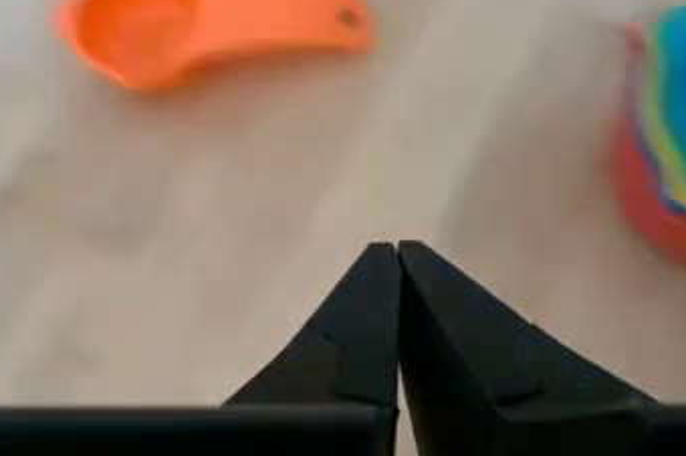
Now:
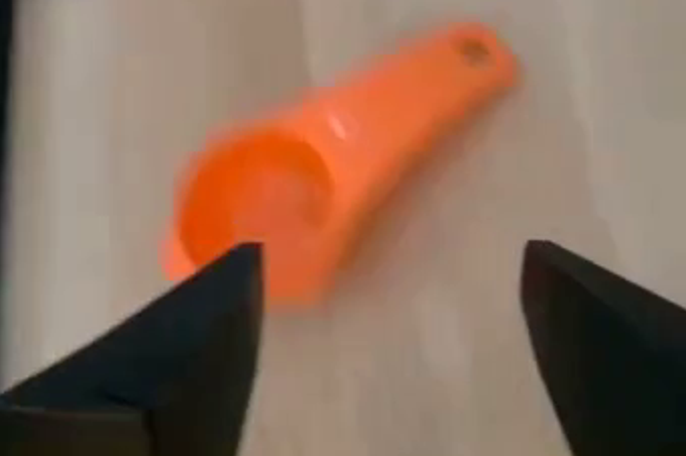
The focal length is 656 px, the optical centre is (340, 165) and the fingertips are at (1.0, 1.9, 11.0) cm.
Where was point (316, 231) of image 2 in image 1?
[164, 52]
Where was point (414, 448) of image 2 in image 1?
[132, 224]
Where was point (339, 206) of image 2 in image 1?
[190, 48]
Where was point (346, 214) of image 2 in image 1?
[189, 56]
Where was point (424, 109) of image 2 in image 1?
[291, 30]
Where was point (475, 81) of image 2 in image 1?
[331, 38]
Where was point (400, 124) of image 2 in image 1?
[269, 27]
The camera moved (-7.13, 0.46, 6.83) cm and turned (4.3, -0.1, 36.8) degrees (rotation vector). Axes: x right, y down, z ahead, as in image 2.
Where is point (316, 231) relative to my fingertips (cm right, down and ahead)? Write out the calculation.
Same point in image 1: (164, 52)
Lens distortion: small
Without the rotation = (164, 52) rotated by (-4.3, 0.1, -36.8) degrees = (148, 225)
Disparity in x = 148 − 316 = -168 px
Pixels from centre = 148 − 340 = -192 px
Depth = (focal length × move right − pixels from centre × move ahead) ÷ disparity = (656 × (-7.13) − (-192) × 6.83) ÷ (-168) = (-4677.28 − (-1311.36)) ÷ (-168) = -3365.92 ÷ (-168) = 20.0 cm
Right of the camera = (x − centre x) × depth ÷ focal length = (316 − 340) × 20.0 ÷ 656 = -0.7 cm
Down from the camera = (y − centre y) × depth ÷ focal length = (231 − 165) × 20.0 ÷ 656 = 2.0 cm
From the fingertips = (right, down, depth) − fingertips = (-0.7, 2.0, 20.0) − (1.0, 1.9, 11.0) = (-1.7, 0.1, 9.0) cm
Between the fingers? no
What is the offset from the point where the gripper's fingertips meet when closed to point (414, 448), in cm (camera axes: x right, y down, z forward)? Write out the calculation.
Same point in image 1: (132, 224)
Lens distortion: small
Without the rotation = (132, 224) rotated by (-4.3, 0.1, -36.8) degrees = (223, 386)
Disparity in x = 223 − 414 = -191 px
Pixels from centre = 223 − 340 = -117 px
Depth = (focal length × move right − pixels from centre × move ahead) ÷ disparity = (656 × (-7.13) − (-117) × 6.83) ÷ (-191) = (-4677.28 − (-799.11)) ÷ (-191) = -3878.17 ÷ (-191) = 20.3 cm
Right of the camera = (x − centre x) × depth ÷ focal length = (414 − 340) × 20.3 ÷ 656 = 2.3 cm
Down from the camera = (y − centre y) × depth ÷ focal length = (448 − 165) × 20.3 ÷ 656 = 8.8 cm
From the fingertips = (right, down, depth) − fingertips = (2.3, 8.8, 20.3) − (1.0, 1.9, 11.0) = (1.3, 6.9, 9.3) cm
Between the fingers? no
